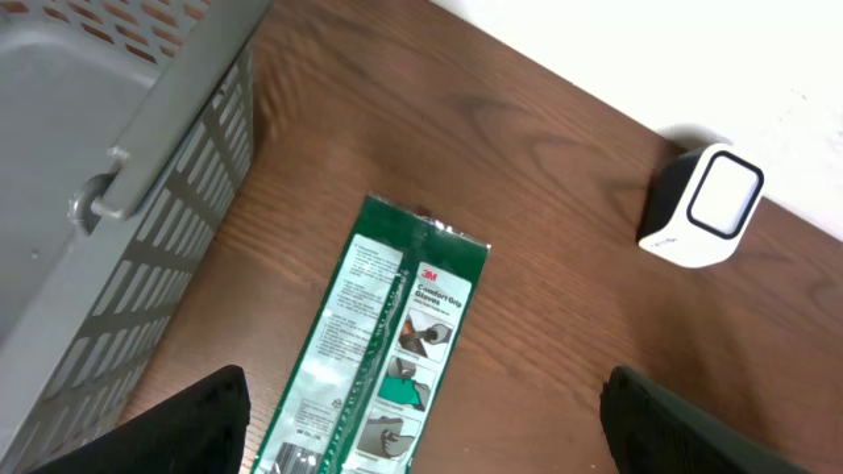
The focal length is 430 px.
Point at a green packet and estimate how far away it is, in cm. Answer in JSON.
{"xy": [364, 383], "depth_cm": 39.6}
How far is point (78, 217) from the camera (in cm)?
12.9
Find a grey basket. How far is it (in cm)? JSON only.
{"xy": [133, 66], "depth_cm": 37.0}
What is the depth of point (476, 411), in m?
0.434
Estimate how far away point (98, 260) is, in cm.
13.6
